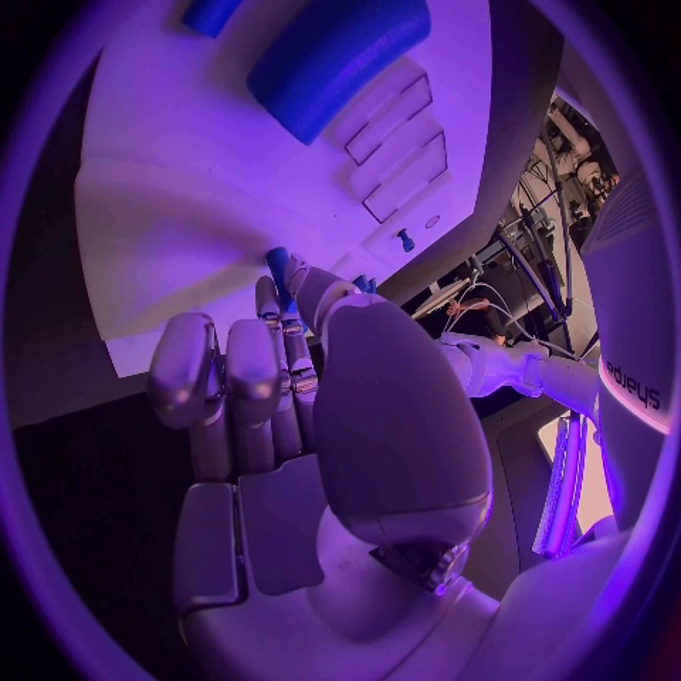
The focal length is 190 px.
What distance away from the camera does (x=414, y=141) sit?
0.280 feet

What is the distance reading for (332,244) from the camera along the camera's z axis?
0.573 feet

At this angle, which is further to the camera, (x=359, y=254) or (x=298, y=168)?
(x=359, y=254)

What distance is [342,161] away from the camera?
3.92 inches

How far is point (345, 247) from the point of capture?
190 millimetres

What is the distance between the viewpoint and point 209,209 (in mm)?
82

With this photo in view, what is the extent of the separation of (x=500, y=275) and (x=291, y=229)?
1749 millimetres

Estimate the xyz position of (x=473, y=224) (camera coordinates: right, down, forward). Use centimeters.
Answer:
(28.5, -19.2, 30.6)

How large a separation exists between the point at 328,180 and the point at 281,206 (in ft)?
0.110

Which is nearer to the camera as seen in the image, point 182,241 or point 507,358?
point 182,241

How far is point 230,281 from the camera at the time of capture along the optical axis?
144 mm

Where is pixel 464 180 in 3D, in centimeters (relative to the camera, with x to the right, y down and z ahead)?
(15.0, -14.8, 16.1)

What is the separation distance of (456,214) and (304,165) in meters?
0.254

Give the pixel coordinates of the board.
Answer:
(170,229)

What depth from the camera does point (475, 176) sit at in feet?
0.529

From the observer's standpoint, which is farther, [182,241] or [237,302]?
[237,302]

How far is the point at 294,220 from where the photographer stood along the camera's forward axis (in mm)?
126

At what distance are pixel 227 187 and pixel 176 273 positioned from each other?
0.203 ft
